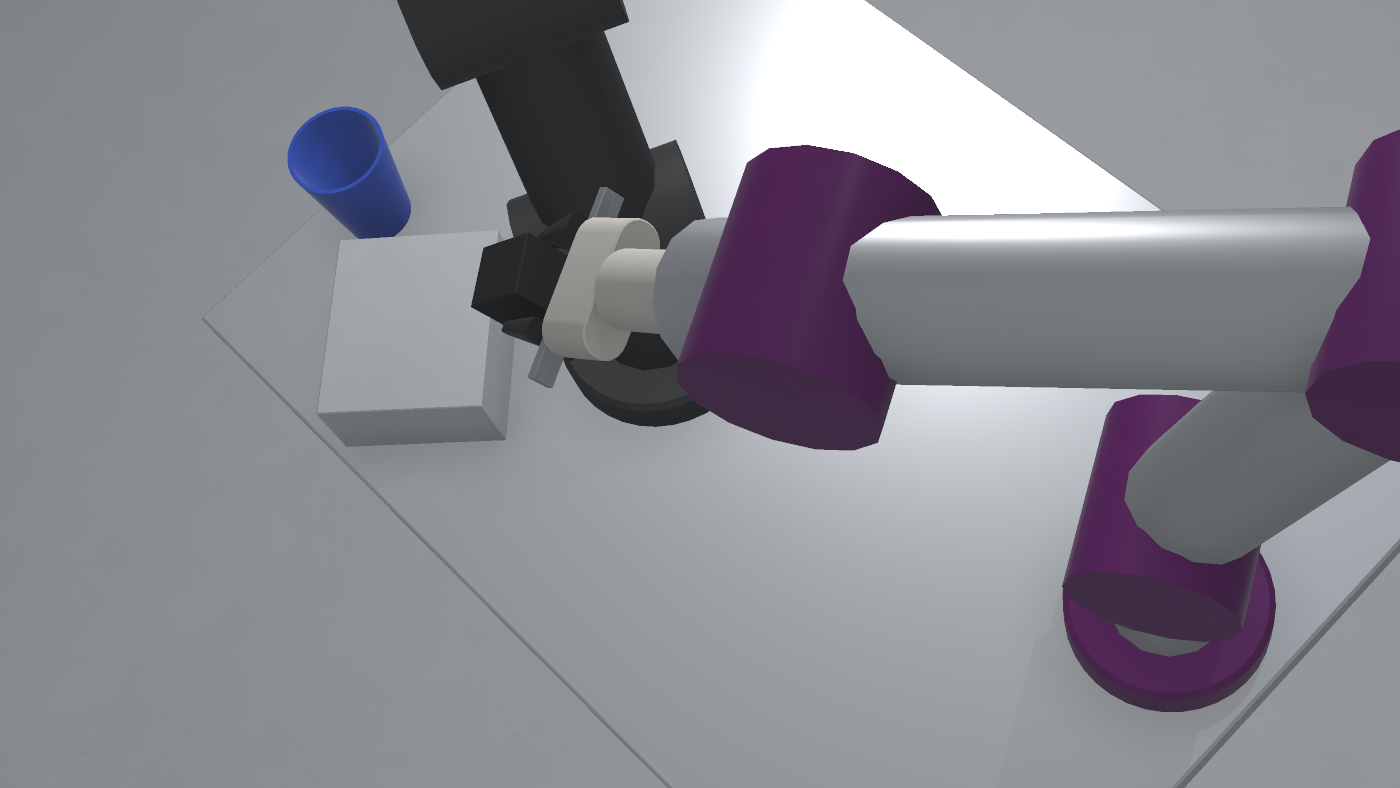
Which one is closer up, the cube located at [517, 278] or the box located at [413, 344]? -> cube
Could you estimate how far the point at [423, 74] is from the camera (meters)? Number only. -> 2.35
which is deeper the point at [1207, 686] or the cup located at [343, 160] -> cup located at [343, 160]
